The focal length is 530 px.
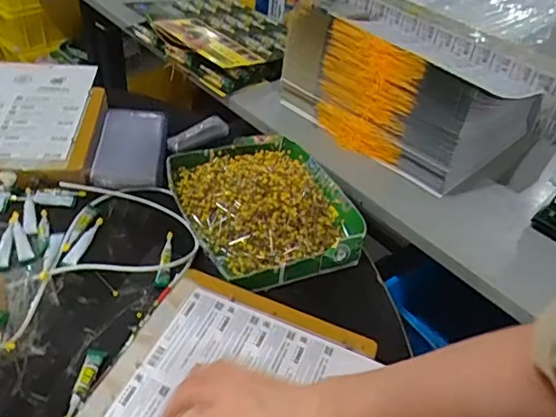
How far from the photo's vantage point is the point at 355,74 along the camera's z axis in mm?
821

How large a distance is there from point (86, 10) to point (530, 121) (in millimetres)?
1062

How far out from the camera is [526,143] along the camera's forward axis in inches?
43.28

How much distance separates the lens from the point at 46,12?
75.40 inches

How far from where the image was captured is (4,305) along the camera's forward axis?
574mm

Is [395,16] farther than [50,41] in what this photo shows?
No

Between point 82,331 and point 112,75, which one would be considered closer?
point 82,331

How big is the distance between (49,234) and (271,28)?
25.71 inches

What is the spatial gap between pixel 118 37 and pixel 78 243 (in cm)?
76.9

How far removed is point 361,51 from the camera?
2.570 ft

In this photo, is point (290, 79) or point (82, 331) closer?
point (82, 331)

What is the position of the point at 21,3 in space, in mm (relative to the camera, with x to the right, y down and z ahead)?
(-886, -709, 1816)

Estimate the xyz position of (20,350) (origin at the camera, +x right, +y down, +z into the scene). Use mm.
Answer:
(-267, 147, 545)

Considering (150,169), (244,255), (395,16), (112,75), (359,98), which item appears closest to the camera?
(244,255)

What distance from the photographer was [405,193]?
830mm

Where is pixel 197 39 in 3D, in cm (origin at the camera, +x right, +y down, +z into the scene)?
(-15.0, -31.4, 98.8)

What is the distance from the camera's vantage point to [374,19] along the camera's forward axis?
3.645 feet

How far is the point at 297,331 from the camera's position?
0.555 metres

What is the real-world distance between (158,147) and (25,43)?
1.479 metres

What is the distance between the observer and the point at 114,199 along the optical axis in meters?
0.727

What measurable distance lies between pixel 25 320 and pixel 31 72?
50.2cm

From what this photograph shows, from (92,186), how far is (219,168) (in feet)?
0.579

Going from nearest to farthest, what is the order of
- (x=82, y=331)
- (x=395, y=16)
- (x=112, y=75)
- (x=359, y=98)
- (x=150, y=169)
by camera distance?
(x=82, y=331) → (x=150, y=169) → (x=359, y=98) → (x=395, y=16) → (x=112, y=75)
